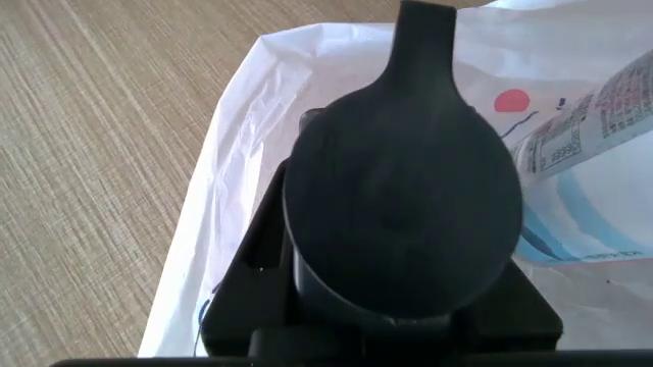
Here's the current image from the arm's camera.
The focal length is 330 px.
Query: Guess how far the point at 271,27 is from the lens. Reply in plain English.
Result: The camera is separated from the point at 271,27 by 23.5 cm.
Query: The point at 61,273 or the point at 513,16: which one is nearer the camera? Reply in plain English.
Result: When the point at 61,273 and the point at 513,16 are compared by distance to the camera, the closer is the point at 61,273.
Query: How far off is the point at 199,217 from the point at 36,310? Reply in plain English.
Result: The Euclidean distance from the point at 36,310 to the point at 199,217 measures 9.4 cm.
